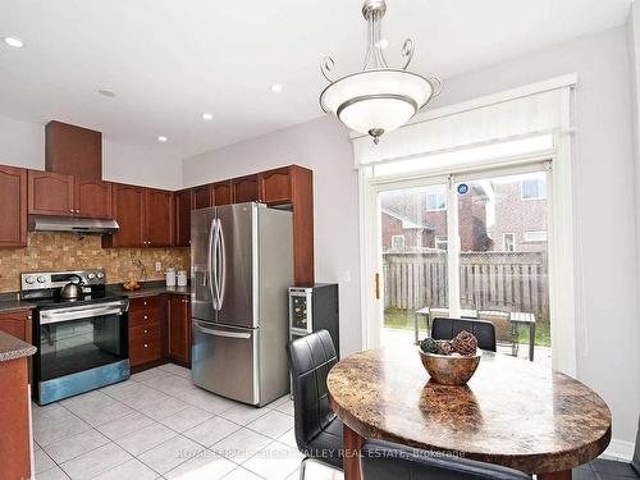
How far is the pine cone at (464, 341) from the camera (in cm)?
145.7
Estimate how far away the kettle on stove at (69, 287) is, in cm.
349.8
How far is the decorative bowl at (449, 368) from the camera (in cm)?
142.9
